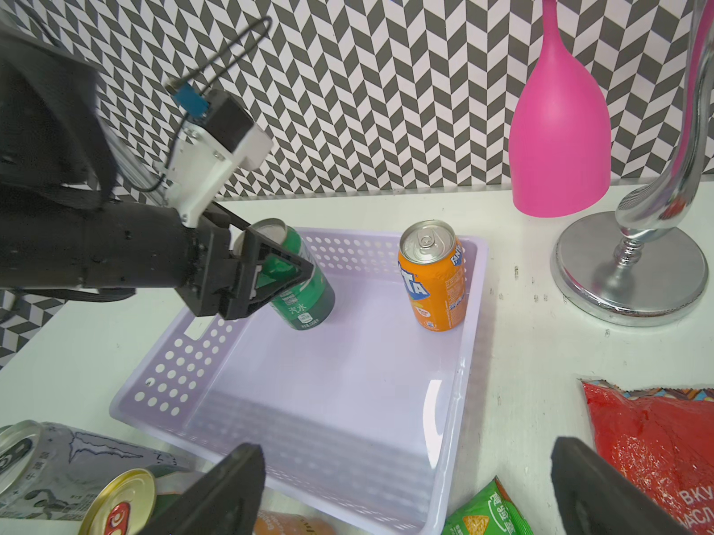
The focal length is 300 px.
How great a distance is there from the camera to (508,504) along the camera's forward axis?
214 millimetres

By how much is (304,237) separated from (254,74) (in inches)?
10.62

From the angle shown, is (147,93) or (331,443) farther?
(147,93)

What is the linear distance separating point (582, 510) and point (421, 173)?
48.9 centimetres

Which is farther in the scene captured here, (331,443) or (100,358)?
(100,358)

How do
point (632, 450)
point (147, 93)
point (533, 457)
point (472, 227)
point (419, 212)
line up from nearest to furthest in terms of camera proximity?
1. point (632, 450)
2. point (533, 457)
3. point (472, 227)
4. point (419, 212)
5. point (147, 93)

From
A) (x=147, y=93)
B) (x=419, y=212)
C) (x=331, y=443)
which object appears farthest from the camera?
(x=147, y=93)

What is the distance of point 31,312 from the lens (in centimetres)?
59.3

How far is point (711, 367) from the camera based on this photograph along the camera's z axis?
237 mm

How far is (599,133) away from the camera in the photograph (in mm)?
215

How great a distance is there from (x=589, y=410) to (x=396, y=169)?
415 millimetres

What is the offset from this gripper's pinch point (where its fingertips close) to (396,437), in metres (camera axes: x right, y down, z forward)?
(0.024, 0.101, 0.193)

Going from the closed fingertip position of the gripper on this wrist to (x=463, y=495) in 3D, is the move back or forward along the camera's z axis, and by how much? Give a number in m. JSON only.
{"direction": "forward", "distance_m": 0.148}

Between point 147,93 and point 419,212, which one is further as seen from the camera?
point 147,93

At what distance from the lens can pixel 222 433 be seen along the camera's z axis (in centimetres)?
34.6

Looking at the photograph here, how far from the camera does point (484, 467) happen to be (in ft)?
0.810

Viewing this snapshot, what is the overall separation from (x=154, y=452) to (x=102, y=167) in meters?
0.255

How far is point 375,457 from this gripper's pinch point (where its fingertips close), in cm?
22.1

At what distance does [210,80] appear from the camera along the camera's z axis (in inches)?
20.58

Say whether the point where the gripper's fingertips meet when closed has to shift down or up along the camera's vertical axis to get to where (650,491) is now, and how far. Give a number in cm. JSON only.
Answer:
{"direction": "down", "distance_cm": 9.0}

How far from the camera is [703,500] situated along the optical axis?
6.53 inches

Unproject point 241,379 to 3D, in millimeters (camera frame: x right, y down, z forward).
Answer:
(-140, 130, 382)

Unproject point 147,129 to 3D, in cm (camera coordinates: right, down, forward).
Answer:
(-40.8, -25.4, 64.7)

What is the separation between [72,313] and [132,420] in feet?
1.256

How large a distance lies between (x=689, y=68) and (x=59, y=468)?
52.0cm

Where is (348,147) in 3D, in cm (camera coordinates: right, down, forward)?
(-1.1, -19.0, 52.3)

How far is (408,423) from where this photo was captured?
0.947 feet
